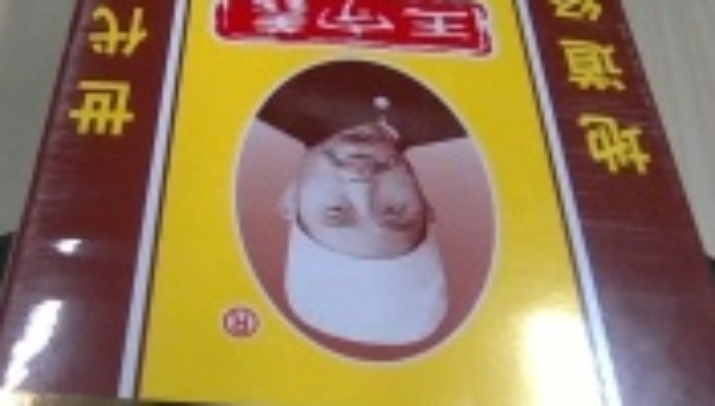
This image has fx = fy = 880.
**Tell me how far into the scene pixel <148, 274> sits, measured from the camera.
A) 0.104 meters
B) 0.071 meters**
B

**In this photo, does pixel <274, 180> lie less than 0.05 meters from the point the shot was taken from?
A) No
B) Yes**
A

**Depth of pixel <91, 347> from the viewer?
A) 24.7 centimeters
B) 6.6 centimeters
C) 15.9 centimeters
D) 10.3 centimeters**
B

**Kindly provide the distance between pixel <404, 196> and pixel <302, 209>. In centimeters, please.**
0.9 centimeters

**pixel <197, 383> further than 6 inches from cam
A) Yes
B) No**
B

